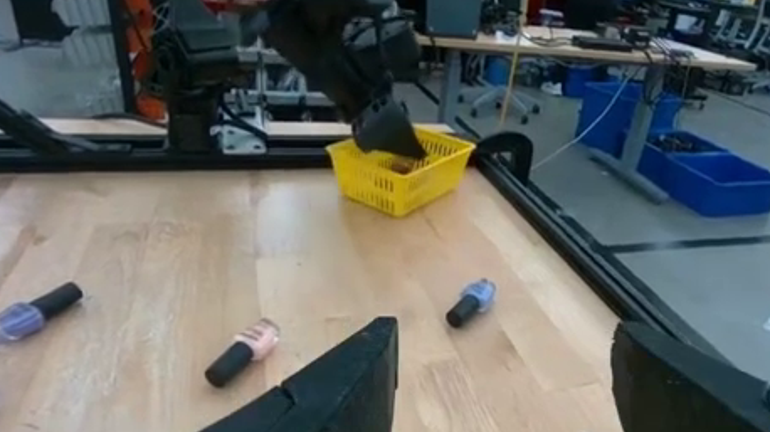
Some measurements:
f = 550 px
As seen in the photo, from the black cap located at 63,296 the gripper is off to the right.
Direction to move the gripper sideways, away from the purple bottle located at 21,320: right.
